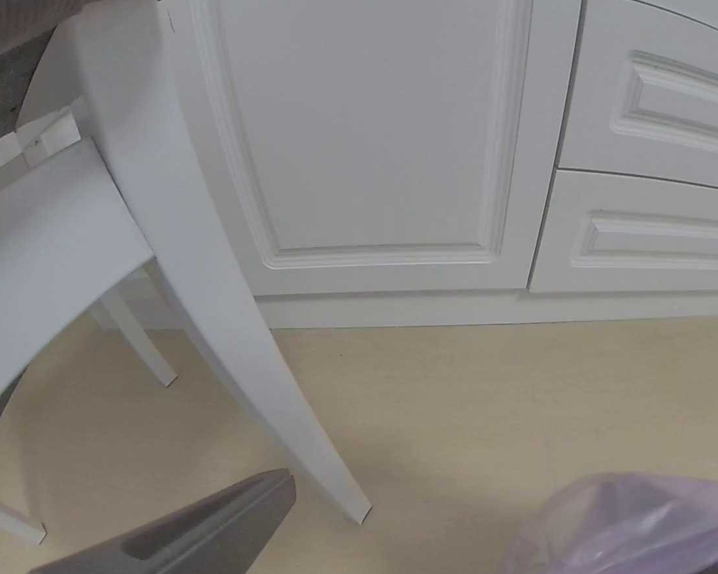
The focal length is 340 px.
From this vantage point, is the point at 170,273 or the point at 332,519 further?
the point at 332,519

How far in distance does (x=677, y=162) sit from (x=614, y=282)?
0.623ft

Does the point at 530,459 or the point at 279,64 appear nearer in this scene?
the point at 279,64

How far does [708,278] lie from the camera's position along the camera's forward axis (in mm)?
349

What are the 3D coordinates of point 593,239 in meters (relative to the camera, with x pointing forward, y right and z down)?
(0.358, 0.290, -0.065)

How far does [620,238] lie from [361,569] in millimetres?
497

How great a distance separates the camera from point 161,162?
9.1cm

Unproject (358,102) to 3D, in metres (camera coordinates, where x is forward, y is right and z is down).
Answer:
(0.310, -0.007, -0.177)

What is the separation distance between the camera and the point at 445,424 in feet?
1.284

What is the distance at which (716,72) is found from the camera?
19.1cm

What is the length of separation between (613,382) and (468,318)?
0.239m

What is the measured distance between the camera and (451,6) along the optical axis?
23.8 centimetres

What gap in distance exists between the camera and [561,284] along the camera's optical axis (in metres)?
0.411

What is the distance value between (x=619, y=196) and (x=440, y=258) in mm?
234

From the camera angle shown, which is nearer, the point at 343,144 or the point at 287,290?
the point at 343,144

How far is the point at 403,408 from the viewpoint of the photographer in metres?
0.421

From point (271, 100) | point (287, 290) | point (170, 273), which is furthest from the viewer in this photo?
point (287, 290)

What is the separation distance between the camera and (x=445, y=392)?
427 millimetres

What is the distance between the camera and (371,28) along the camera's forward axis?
0.864ft

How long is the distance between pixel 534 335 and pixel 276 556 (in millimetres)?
456

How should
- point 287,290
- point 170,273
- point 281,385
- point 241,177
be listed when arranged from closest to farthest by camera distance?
point 170,273 < point 281,385 < point 241,177 < point 287,290

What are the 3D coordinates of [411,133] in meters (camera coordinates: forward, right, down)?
(0.322, 0.047, -0.154)

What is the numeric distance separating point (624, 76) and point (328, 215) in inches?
13.81
